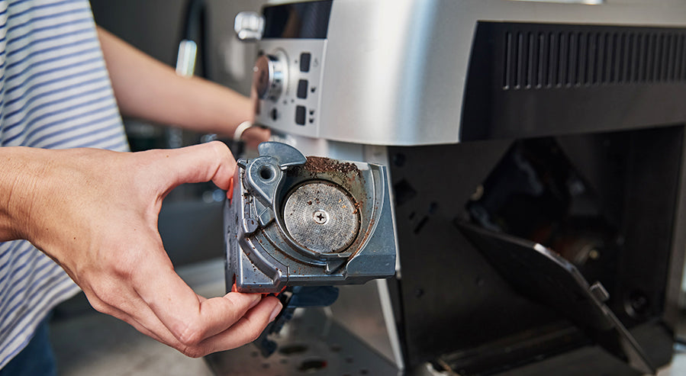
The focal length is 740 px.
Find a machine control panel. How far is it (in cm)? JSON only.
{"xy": [289, 85], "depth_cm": 54.1}
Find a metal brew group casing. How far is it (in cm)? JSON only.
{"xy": [307, 223], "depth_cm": 41.4}
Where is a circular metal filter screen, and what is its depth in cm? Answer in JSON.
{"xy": [321, 217], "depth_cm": 41.6}
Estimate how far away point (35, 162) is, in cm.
42.6
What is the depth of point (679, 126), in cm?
62.0
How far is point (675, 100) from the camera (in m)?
0.60
